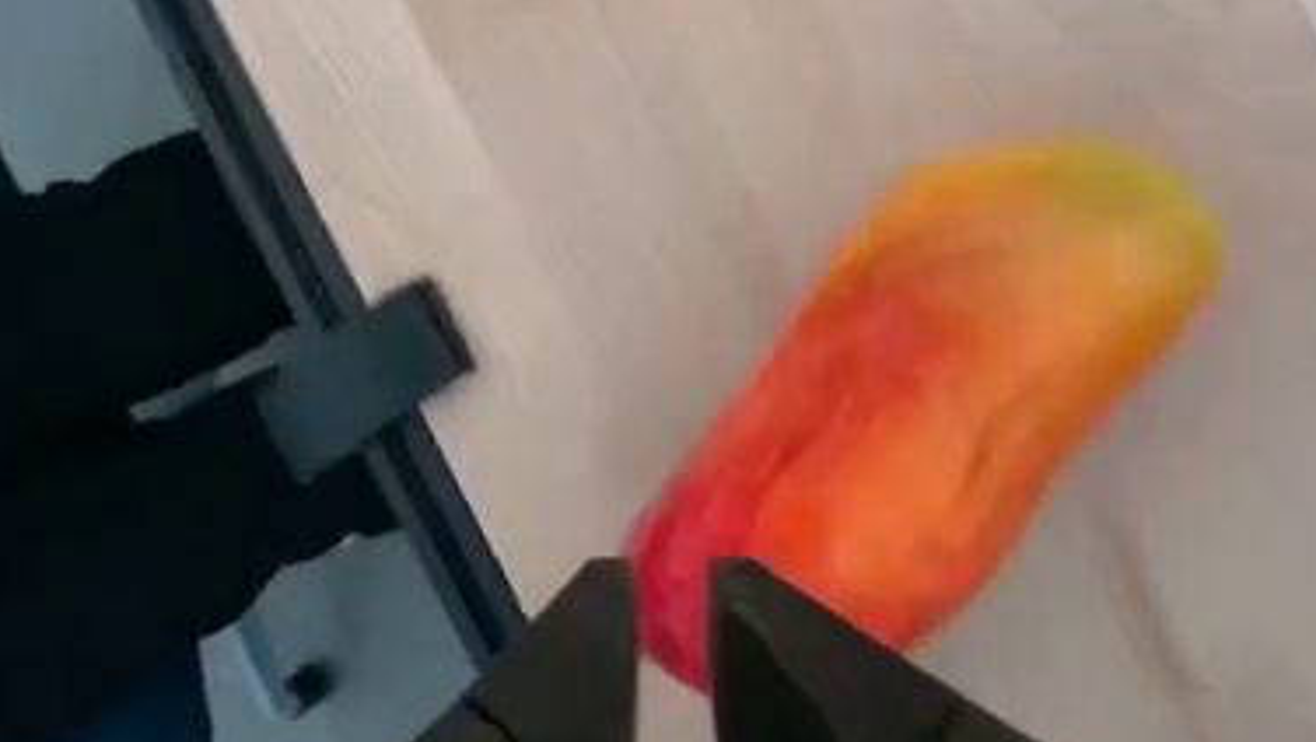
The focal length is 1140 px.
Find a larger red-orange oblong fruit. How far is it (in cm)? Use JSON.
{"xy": [936, 386], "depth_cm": 17.3}
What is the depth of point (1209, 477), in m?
0.200
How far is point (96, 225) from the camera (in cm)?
69.6
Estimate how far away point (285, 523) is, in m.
0.682
